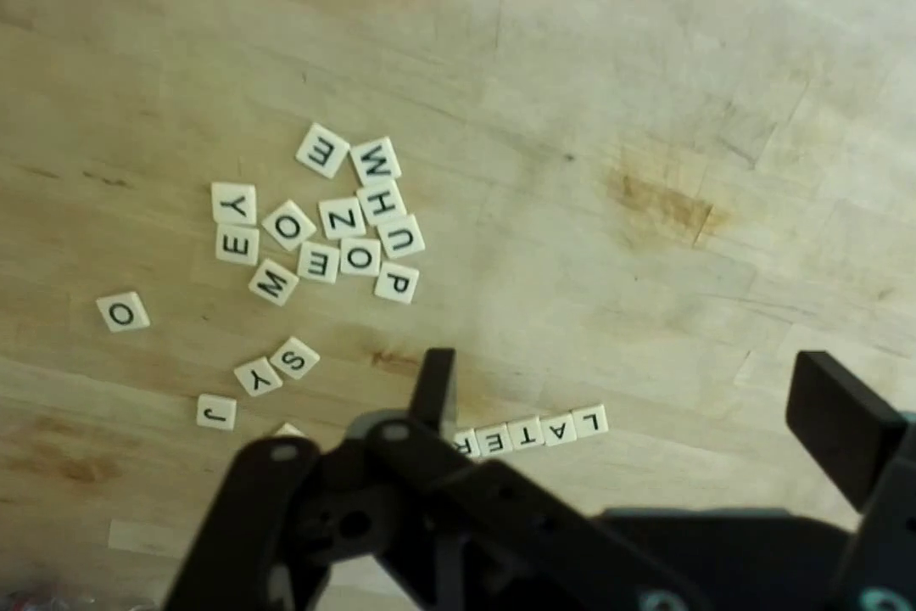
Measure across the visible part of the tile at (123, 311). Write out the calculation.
True size ≈ 2.0 cm
Opposite edges: (102, 316), (143, 308)
Size in pixels = √((143 − 102)² + (316 − 308)²) = 42 px
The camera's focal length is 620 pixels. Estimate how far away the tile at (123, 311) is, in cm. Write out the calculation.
Distance from the camera = focal length × true size ÷ size in pixels = 620 × 2.0 ÷ 42 = 29.5 cm
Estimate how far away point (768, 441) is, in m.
0.379
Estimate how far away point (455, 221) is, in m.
0.304
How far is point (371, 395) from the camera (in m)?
0.341
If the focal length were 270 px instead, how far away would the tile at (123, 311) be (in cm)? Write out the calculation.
Distance from the camera = focal length × true size ÷ size in pixels = 270 × 2.0 ÷ 42 = 12.9 cm
